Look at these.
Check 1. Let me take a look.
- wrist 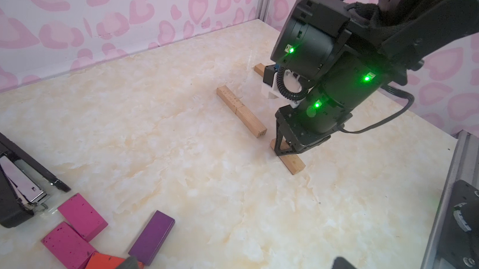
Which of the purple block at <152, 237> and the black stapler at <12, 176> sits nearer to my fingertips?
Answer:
the purple block
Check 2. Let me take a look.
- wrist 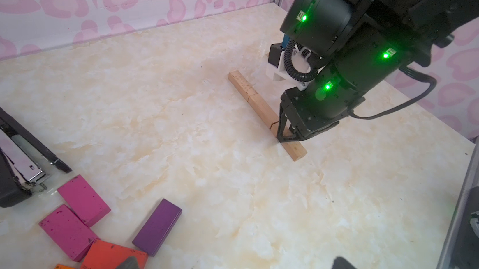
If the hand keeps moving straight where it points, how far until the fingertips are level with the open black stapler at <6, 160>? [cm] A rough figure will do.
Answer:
approximately 15 cm
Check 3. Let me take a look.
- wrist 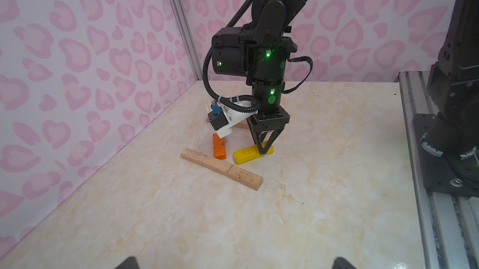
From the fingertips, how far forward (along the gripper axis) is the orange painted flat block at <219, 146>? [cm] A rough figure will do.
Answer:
approximately 39 cm
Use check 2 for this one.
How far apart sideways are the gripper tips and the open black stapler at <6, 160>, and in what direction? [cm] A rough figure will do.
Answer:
left by 28 cm
